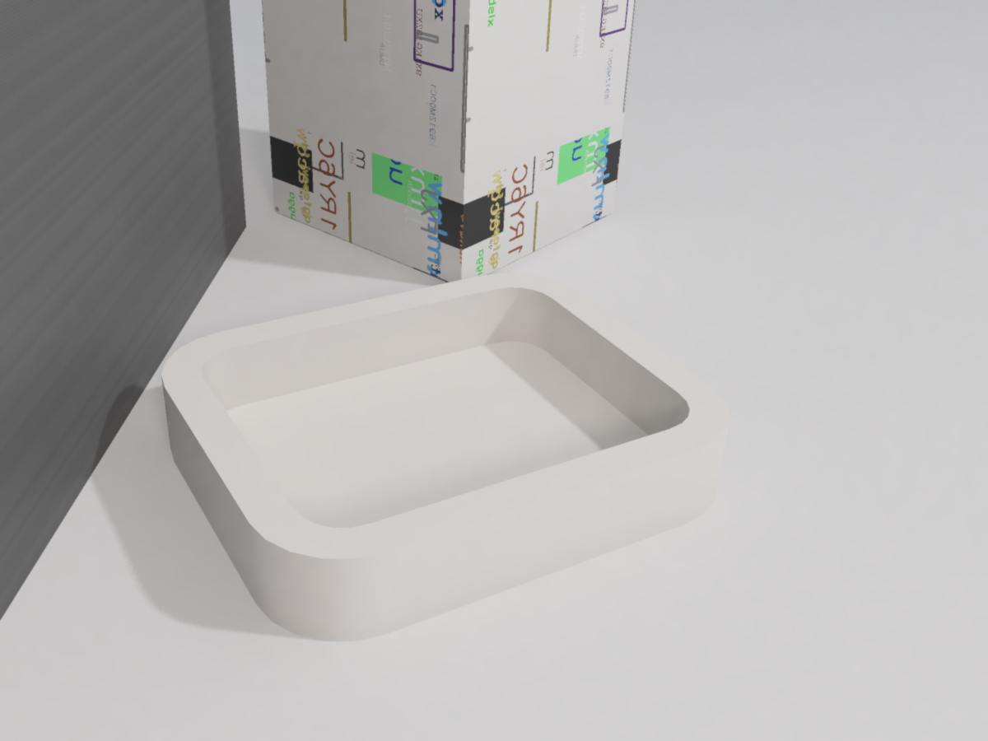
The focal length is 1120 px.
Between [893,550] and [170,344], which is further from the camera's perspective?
[170,344]

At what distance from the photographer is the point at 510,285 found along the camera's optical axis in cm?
24.7

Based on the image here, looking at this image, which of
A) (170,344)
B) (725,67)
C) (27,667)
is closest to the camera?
(27,667)

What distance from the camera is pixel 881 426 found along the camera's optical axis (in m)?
0.234

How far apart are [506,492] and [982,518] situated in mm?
93

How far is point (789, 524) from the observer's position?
0.669ft

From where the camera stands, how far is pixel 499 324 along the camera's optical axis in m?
0.250

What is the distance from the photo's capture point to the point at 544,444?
0.217 metres

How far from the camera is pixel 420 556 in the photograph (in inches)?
6.73

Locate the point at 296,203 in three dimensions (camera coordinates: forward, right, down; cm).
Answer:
(30.9, -5.5, -4.6)

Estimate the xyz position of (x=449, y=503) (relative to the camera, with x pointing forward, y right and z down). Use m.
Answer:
(0.178, -0.007, 0.021)

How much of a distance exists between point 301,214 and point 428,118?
0.060 m

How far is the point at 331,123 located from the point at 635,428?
0.122 meters

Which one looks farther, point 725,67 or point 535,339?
point 725,67

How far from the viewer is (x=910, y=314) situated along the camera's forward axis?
28.0 cm

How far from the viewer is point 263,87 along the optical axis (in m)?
0.421

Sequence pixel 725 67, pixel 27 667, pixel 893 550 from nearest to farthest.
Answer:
pixel 27 667
pixel 893 550
pixel 725 67

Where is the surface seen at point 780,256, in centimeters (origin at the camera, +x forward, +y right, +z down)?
(30.7, 7.9, -3.1)

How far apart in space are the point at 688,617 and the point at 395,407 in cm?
7.6

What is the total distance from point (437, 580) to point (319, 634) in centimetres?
2.0

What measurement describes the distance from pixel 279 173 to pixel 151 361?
0.297 feet

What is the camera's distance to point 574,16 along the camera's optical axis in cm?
27.7
